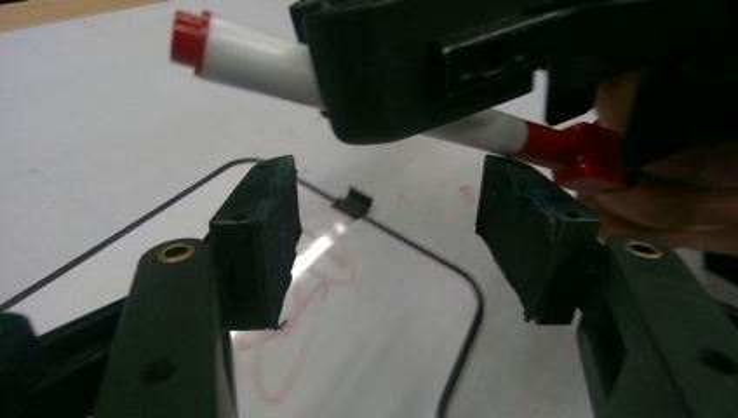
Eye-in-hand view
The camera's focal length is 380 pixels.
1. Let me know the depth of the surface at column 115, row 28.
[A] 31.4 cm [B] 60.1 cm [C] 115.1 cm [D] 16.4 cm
A
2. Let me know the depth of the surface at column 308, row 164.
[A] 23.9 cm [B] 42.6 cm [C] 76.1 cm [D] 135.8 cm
A
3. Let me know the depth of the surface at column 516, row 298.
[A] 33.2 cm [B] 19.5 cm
B
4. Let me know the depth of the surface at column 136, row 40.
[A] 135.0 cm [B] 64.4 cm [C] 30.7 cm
C
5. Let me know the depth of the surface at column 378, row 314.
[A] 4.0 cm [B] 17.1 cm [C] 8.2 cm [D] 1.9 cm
B
